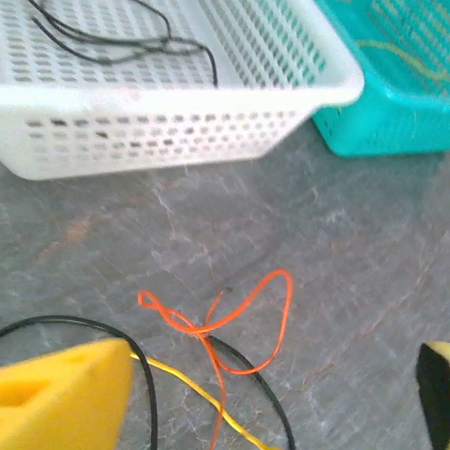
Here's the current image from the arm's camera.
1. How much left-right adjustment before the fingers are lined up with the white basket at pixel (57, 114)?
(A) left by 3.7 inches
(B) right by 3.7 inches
A
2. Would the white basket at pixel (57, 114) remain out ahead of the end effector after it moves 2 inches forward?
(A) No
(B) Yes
B
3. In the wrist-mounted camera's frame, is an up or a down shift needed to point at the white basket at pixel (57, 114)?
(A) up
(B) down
A
